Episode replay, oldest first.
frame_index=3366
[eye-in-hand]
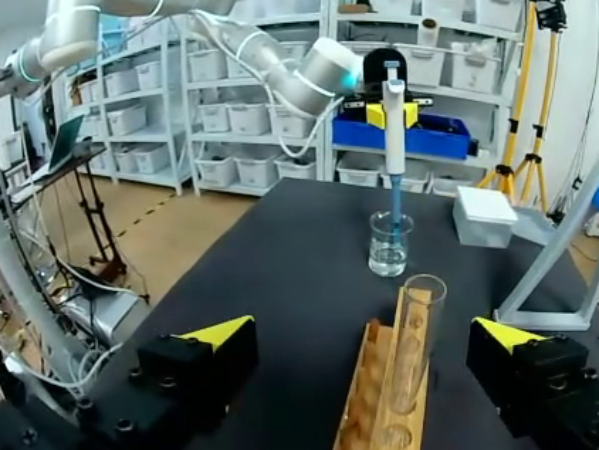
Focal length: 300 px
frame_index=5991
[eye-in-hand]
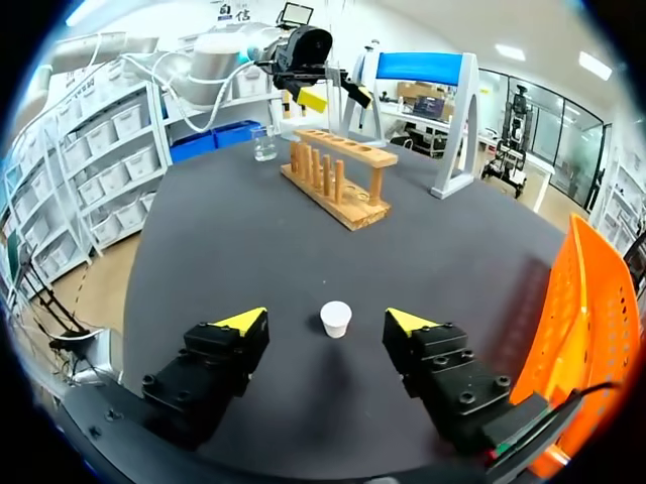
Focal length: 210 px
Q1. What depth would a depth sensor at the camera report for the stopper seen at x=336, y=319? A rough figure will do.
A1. ~14 centimetres.

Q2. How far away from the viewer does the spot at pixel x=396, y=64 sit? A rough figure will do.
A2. ~32 centimetres.

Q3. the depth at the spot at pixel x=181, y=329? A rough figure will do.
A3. ~15 centimetres.

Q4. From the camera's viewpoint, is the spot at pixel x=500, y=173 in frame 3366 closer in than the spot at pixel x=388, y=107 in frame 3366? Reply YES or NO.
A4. NO.

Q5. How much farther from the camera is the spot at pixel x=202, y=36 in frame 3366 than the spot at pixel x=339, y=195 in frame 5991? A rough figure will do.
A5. 36 centimetres.

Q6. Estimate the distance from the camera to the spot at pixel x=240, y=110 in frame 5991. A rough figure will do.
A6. ~192 centimetres.

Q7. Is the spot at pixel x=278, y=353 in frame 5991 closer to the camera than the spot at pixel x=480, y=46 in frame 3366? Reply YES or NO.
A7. YES.

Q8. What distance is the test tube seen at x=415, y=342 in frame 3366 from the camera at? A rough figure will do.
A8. ~14 centimetres.

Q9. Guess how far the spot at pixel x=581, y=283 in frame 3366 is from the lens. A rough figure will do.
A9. ~34 centimetres.

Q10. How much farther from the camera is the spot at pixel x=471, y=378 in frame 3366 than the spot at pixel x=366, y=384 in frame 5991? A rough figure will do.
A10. 14 centimetres.

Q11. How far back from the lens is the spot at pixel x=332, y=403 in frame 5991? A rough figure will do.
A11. ~11 centimetres.

